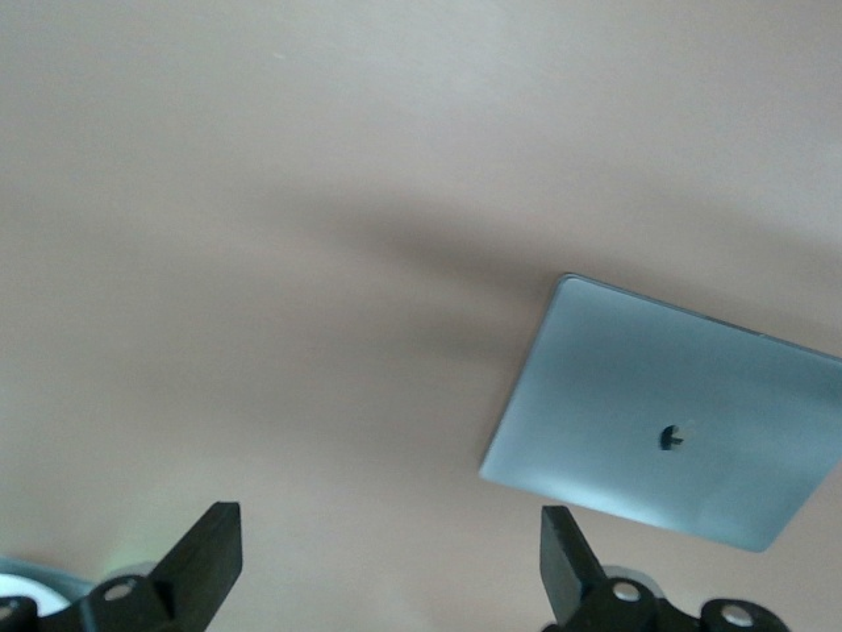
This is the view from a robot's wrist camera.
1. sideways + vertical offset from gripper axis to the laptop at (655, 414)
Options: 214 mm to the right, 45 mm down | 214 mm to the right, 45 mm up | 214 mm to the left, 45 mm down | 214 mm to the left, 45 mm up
214 mm to the right, 45 mm down
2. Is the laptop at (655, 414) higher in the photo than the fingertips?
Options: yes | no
yes
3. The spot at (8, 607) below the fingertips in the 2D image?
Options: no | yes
yes
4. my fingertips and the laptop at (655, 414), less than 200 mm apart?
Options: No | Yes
No
